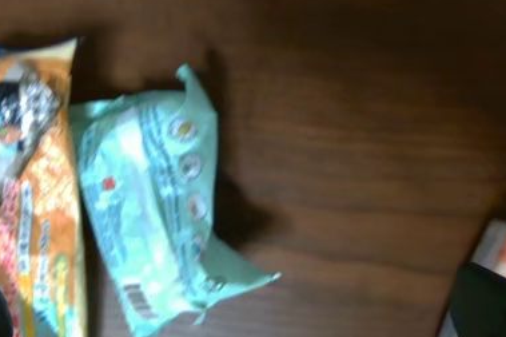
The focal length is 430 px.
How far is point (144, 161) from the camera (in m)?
0.196
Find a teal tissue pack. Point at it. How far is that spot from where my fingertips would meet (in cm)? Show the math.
Where the fingertips would meet: pixel (216, 316), depth ≈ 9.5 cm
Teal tissue pack: pixel (146, 134), depth ≈ 19.3 cm
Ahead = object depth − fingertip depth = 19.3 − 9.5 = 9.8 cm
Right of the fingertips ≈ -3.1 cm
Down from the fingertips ≈ -4.5 cm
Straight-line distance = √(ahead² + right² + down²) = √(9.8² + (-3.1)² + (-4.5)²) = 11.2 cm
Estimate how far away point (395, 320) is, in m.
0.221
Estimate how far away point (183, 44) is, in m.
0.230
